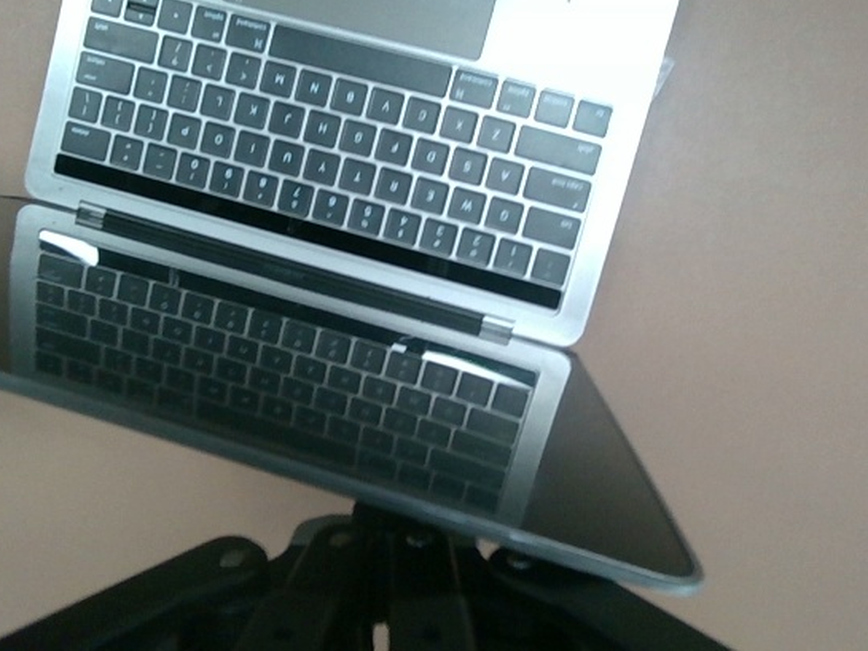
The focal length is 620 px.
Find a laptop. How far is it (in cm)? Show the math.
Location: (381, 86)
Opposite edges: (62, 3), (637, 139)
Span in the image = √((637 - 62)² + (139 - 3)²) = 591 px
Physical span ≈ 30.2 cm
Distance from the camera = focal length · physical span / span in the image = 620 · 30.2 / 591 = 31.7 cm
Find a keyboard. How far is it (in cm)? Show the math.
Location: (441, 169)
Opposite edges: (76, 69), (586, 208)
Span in the image = √((586 - 76)² + (208 - 69)²) = 529 px
Physical span ≈ 27.2 cm
Distance from the camera = focal length · physical span / span in the image = 620 · 27.2 / 529 = 31.9 cm
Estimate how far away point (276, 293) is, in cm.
29.2
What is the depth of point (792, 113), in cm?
29.7
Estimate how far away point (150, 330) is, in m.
0.177
